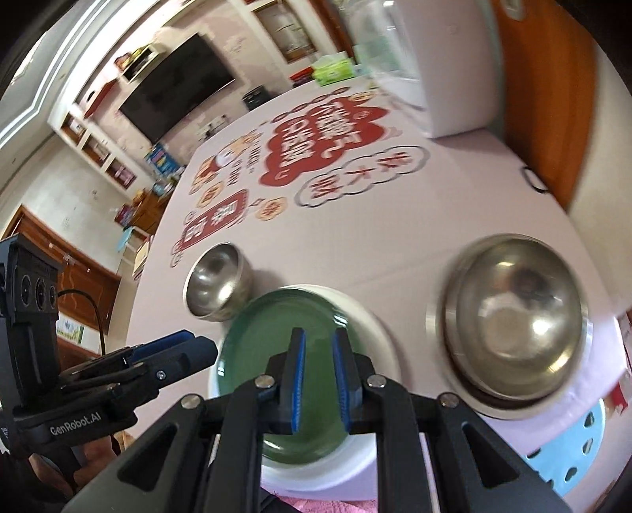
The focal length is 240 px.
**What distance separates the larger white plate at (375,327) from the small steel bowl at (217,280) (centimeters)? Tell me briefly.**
About 21.9 cm apart.

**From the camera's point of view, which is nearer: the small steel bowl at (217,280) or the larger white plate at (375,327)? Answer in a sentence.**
The closer one is the larger white plate.

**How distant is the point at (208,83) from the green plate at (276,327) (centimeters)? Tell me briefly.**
Approximately 226.5 cm.

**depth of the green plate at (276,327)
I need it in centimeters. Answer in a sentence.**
I'd say 23.0 cm.

